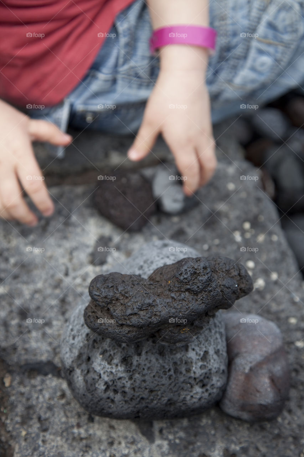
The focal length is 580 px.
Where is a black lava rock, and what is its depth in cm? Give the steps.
Location: (165, 299)
Opposite edges: (84, 317), (251, 280)
Span in the image = √((251 − 84)² + (317 − 280)²) = 171 px
Real span ≈ 11.4 cm
Depth = focal length × real span ÷ span in the image = 580 × 11.4 ÷ 171 = 38.7 cm
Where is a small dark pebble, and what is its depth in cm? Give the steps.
Location: (125, 200)
Opposite edges: (99, 181), (149, 217)
Span in the image = √((149 − 99)² + (217 − 181)²) = 62 px
Real span ≈ 5.5 cm
Depth = focal length × real span ÷ span in the image = 580 × 5.5 ÷ 62 = 51.5 cm
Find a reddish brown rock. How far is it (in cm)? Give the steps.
Location: (254, 368)
Opposite edges: (250, 314), (258, 420)
Span in the image = √((258 − 250)² + (420 − 314)²) = 106 px
Real span ≈ 7.9 cm
Depth = focal length × real span ÷ span in the image = 580 × 7.9 ÷ 106 = 43.2 cm
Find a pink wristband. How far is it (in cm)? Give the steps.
Location: (183, 36)
Opposite edges: (150, 37), (216, 35)
Span in the image = √((216 − 150)² + (37 − 35)²) = 66 px
Real span ≈ 5.5 cm
Depth = focal length × real span ÷ span in the image = 580 × 5.5 ÷ 66 = 48.3 cm
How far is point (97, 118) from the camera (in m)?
0.551
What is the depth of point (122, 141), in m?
0.587
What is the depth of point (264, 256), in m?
0.527
